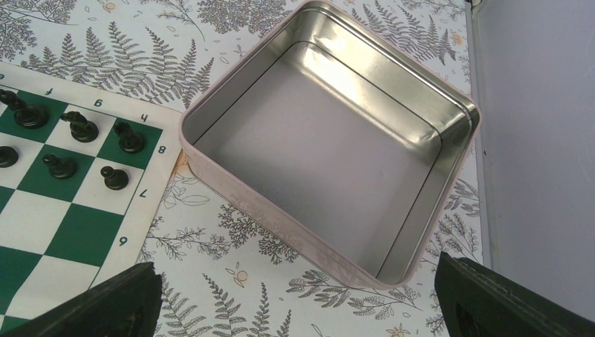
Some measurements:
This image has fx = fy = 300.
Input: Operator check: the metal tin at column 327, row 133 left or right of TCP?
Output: Right, as far as I can tell.
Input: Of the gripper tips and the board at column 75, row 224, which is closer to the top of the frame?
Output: The board at column 75, row 224 is nearer the top of the frame than the gripper tips.
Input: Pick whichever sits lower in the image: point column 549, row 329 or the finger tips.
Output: Point column 549, row 329 is lower in the image.
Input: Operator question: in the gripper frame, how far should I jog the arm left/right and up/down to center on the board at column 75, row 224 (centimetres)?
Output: It's 16.1 centimetres left and 5.1 centimetres down in the gripper's frame.
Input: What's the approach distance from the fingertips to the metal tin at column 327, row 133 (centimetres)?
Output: Roughly 19.7 centimetres ahead of the tips.
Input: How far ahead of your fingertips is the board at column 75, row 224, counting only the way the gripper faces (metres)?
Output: Approximately 0.097 metres.
